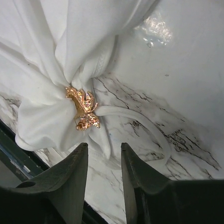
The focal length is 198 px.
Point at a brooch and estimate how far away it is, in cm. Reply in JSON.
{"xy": [83, 107], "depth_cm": 17.0}
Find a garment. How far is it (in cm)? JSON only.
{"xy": [76, 40], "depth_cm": 11.6}
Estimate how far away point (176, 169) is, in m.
0.158
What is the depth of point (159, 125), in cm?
14.5
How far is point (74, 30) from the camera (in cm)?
11.2
